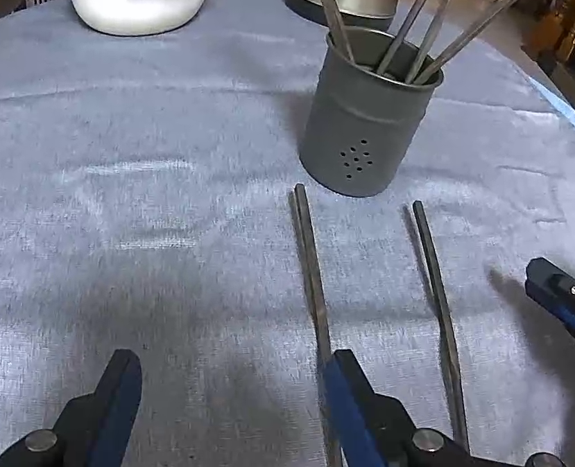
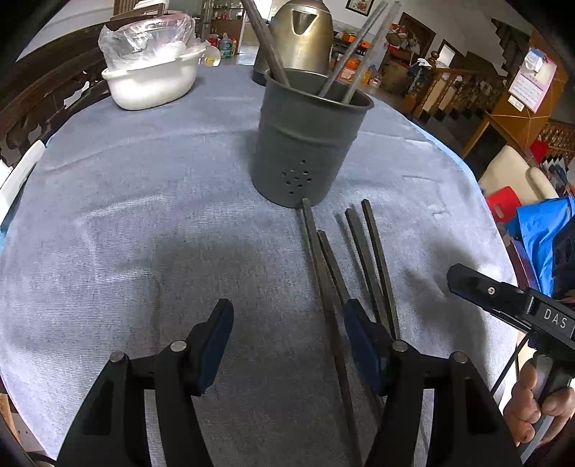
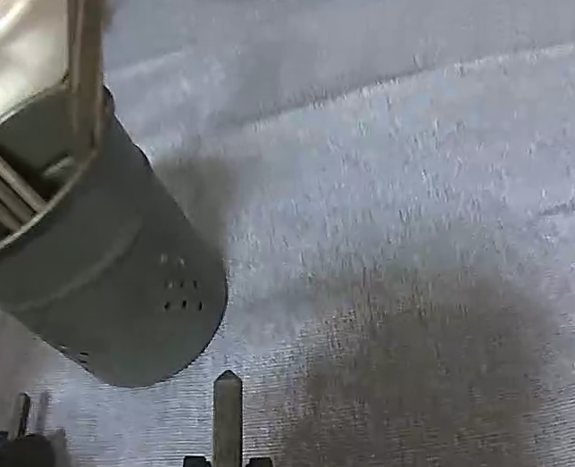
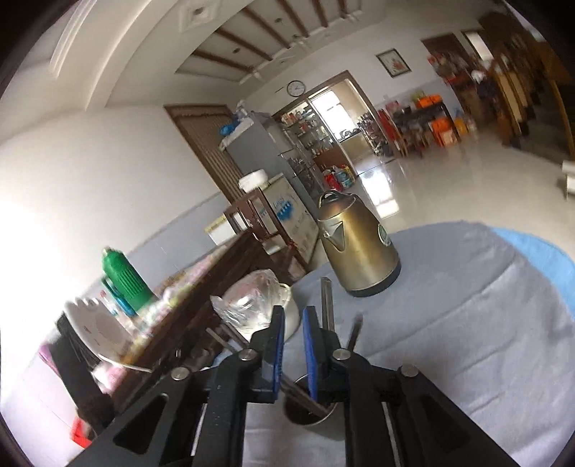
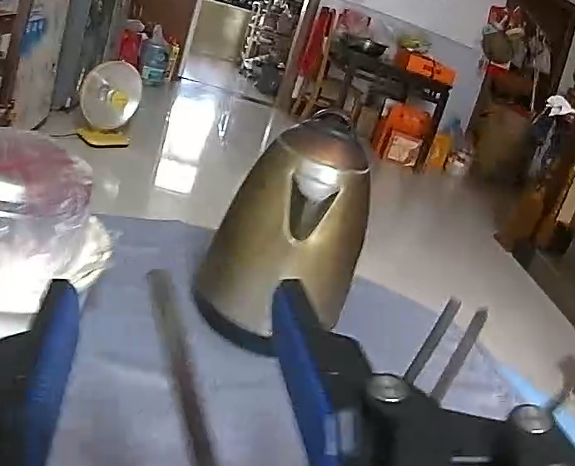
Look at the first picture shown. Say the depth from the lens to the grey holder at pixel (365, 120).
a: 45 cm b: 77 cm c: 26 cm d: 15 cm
c
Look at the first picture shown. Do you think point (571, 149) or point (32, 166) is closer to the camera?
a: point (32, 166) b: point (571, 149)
a
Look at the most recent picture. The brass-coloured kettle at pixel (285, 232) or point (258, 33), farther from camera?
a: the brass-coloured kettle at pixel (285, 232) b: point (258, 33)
b
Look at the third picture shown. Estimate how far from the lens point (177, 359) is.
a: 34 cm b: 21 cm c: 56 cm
b
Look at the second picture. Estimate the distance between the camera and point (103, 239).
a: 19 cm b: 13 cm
b
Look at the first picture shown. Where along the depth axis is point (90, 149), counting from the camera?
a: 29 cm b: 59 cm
a
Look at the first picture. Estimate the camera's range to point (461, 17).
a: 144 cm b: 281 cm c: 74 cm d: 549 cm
b
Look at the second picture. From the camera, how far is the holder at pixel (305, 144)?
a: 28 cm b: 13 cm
b
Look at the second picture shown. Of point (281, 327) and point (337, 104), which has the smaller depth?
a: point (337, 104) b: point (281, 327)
a
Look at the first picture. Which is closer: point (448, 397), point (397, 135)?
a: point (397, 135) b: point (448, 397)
b
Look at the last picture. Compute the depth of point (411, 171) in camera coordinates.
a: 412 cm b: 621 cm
a
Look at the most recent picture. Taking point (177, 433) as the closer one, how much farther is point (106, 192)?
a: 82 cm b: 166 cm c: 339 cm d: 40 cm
b
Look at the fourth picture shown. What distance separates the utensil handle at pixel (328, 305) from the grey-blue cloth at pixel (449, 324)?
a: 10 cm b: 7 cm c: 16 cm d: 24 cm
d
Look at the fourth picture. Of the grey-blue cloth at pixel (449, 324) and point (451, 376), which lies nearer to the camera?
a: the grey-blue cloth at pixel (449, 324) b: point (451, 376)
b
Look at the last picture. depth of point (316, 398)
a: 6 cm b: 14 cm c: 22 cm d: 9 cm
d
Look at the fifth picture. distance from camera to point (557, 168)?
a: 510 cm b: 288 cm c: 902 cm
b
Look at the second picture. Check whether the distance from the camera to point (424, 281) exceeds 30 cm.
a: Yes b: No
b
